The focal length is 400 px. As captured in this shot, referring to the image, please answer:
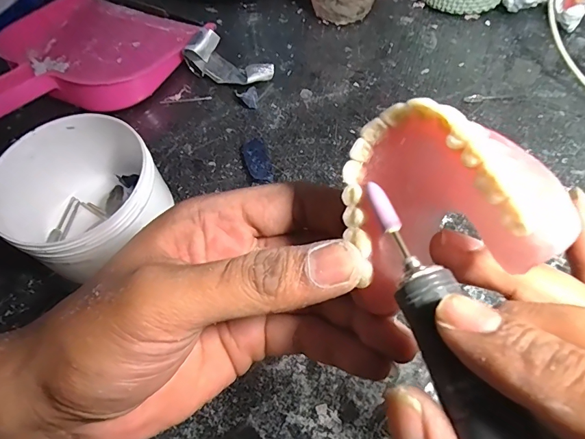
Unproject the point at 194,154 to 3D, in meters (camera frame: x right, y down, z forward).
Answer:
(-0.075, -0.050, 0.310)

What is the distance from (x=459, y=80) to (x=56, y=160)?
31.2 cm

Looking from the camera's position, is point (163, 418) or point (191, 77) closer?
point (163, 418)

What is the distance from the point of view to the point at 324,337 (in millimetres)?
156

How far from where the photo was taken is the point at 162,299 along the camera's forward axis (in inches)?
4.75

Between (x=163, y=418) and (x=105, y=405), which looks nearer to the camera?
(x=105, y=405)

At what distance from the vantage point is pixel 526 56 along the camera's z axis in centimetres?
34.7

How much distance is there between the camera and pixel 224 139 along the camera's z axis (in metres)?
0.32

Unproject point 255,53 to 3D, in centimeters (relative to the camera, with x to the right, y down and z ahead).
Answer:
(-3.3, -14.9, 36.4)

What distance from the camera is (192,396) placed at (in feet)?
0.53

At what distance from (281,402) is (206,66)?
27.1 centimetres

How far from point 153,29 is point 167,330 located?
13.55 inches

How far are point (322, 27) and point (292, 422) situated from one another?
0.33m

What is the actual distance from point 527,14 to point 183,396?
0.42 meters

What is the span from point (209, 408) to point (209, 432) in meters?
0.01

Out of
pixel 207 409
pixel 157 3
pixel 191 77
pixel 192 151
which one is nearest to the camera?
pixel 207 409

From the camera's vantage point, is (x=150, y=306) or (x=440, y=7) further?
(x=440, y=7)

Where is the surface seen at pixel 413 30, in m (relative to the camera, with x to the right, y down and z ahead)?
(0.111, -0.173, 0.370)

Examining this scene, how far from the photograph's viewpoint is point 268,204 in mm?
160

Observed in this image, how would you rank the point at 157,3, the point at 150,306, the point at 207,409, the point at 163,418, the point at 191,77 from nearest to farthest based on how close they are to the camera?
the point at 150,306
the point at 163,418
the point at 207,409
the point at 191,77
the point at 157,3

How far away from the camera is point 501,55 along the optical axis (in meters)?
0.35

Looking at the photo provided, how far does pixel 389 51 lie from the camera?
35.8 cm

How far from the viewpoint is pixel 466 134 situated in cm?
10.0
